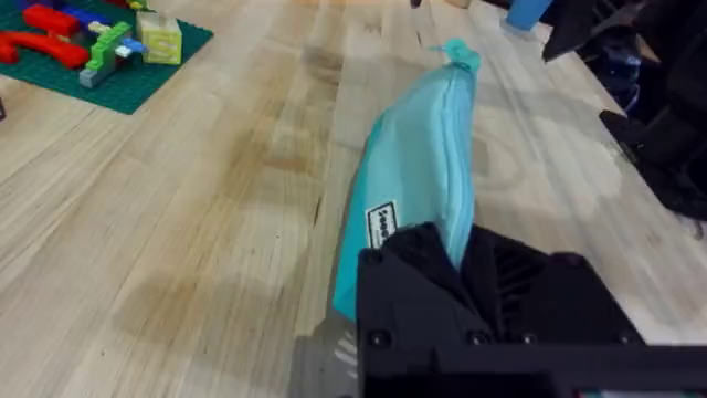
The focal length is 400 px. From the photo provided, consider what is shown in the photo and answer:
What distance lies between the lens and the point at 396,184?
9.38 inches

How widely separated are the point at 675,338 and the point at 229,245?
33.2cm

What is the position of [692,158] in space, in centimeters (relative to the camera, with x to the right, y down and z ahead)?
(40.4, -5.3, 47.6)

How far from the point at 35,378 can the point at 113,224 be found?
85 mm

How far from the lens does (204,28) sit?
1.364 feet

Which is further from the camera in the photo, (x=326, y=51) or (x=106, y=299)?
(x=326, y=51)

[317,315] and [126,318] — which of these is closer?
[126,318]

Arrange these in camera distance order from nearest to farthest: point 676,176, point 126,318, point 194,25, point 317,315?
point 126,318, point 317,315, point 194,25, point 676,176

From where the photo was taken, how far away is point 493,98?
1.677 ft

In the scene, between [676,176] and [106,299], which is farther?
[676,176]

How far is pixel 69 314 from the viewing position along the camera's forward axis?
188mm

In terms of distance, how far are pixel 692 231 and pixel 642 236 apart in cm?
8.6

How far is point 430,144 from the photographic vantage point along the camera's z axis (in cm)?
22.6

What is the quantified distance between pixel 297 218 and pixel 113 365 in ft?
0.434

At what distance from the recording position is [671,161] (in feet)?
1.581

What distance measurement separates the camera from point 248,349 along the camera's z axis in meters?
0.201

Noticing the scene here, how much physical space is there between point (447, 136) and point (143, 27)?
257 millimetres

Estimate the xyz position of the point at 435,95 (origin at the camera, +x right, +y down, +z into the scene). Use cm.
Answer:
(5.3, -6.7, 25.0)

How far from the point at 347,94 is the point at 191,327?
281mm

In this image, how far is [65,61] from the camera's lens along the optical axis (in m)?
0.297

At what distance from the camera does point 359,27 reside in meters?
0.546

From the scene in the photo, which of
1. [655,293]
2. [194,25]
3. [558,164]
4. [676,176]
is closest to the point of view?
[655,293]

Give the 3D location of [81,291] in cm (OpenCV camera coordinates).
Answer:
(-13.2, 4.3, 19.7)
